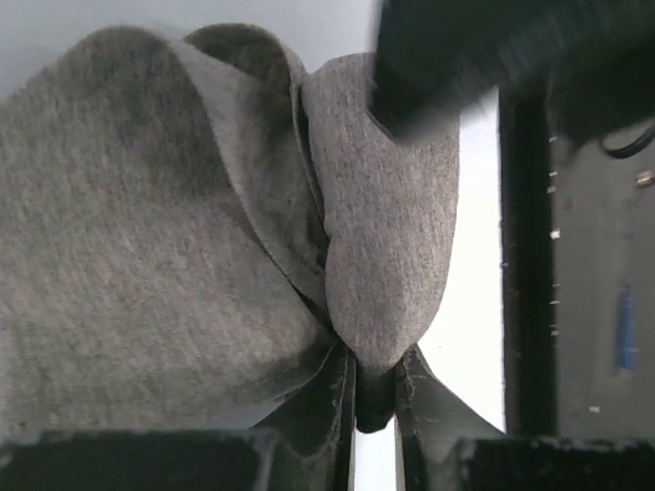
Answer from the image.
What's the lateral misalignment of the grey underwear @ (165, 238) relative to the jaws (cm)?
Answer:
Left by 4.9cm
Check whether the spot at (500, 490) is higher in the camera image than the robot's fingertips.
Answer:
No
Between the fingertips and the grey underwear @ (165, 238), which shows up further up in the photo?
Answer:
The grey underwear @ (165, 238)
